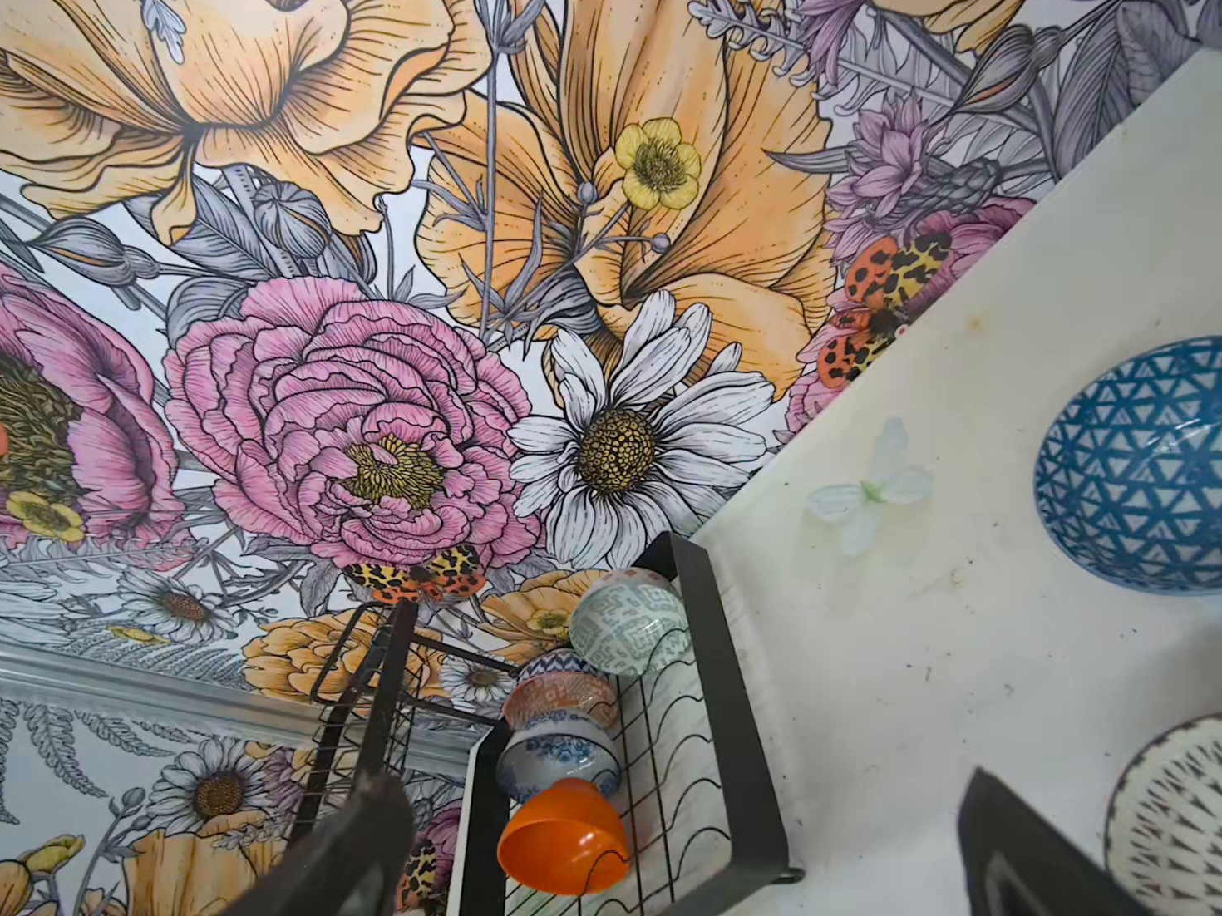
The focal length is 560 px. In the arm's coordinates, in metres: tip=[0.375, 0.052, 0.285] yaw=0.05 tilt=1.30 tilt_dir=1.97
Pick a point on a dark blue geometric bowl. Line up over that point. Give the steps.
Dark blue geometric bowl: at (1208, 463)
Where the gripper would land: (1177, 894)
Gap right in the image ≈ 0.082 m
Gap up in the image ≈ 0.165 m
Image right, in the arm's axes = (cos(yaw), sin(yaw)) = (cos(0.05), sin(0.05)) = (0.999, 0.050)
Image up, in the arm's axes = (-sin(yaw), cos(yaw)) = (-0.050, 0.999)
Move = gap right × image right + gap up × image up = 0.082 × (0.999, 0.050) + 0.165 × (-0.050, 0.999) = (0.074, 0.169) m
New position = tip + move = (0.375, 0.052) + (0.074, 0.169) = (0.449, 0.221) m
Length of the move = √(0.074² + 0.169²) = 0.184 m
Lined up already (within 0.02 m)? 0.184 ≥ 0.02, so no
